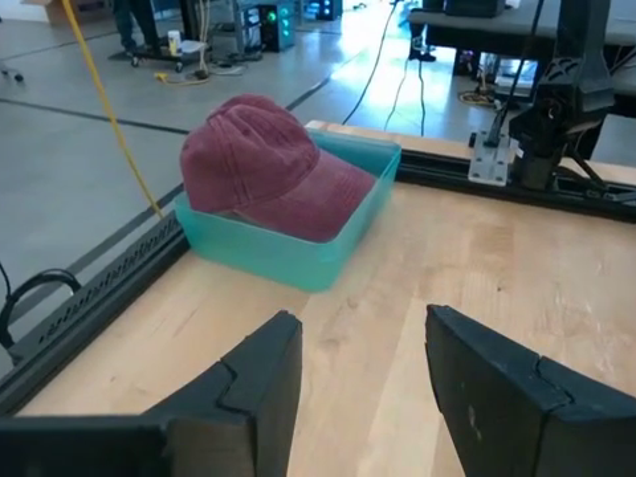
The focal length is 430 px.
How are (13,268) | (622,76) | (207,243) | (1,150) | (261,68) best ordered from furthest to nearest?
(261,68), (1,150), (13,268), (622,76), (207,243)

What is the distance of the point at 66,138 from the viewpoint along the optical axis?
116.18 inches

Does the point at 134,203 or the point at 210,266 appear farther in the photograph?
the point at 134,203

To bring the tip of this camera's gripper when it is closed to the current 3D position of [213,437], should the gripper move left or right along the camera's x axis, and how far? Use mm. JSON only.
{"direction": "left", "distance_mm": 22}

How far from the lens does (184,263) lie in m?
0.471

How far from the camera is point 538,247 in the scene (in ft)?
1.606

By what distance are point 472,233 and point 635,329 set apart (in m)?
0.187

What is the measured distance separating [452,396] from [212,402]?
0.170 ft

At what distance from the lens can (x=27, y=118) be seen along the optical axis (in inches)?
128.18

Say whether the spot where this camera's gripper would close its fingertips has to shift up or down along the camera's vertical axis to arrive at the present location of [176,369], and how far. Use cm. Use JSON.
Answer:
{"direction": "down", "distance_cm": 8.9}

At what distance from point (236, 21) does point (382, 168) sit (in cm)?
445.4

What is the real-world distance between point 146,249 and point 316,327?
213 mm

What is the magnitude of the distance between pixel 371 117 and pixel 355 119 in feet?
0.386

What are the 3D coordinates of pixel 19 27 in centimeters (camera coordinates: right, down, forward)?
(-362.7, -256.6, 520.2)

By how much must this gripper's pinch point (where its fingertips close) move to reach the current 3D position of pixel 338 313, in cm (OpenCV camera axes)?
(0.9, 5.1, 29.8)

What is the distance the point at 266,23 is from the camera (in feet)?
15.341

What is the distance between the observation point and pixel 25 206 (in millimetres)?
2233

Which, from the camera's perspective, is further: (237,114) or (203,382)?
(237,114)

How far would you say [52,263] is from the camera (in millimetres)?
1850

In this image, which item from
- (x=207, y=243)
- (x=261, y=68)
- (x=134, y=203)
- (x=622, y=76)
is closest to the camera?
(x=207, y=243)

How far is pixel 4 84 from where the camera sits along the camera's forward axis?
155.95 inches

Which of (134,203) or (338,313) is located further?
(134,203)

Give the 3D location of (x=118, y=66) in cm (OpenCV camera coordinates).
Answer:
(-205.0, -176.4, 441.1)

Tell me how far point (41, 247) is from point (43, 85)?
275.3cm

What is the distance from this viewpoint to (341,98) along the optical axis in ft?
11.537

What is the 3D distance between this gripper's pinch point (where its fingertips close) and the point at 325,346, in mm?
277

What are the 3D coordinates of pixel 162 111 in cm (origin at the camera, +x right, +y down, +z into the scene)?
(-120.5, -97.9, 332.7)
